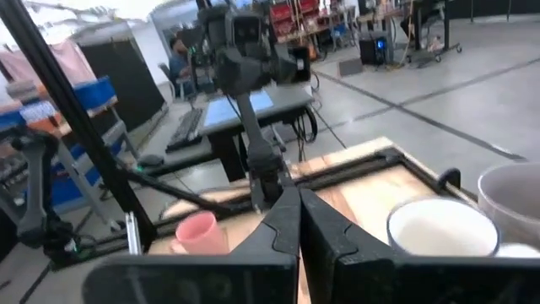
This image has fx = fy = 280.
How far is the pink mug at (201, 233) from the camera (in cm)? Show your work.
Actual span ≈ 10.6 cm
Edge pixels: (175, 233), (224, 233)
Span in the image = 224 − 175 = 49 px
Distance from the camera = focal length × actual span ÷ span in the image = 280 × 10.6 ÷ 49 = 60.6 cm
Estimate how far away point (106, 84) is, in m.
3.006
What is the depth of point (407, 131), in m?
3.087
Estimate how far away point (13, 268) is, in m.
2.432
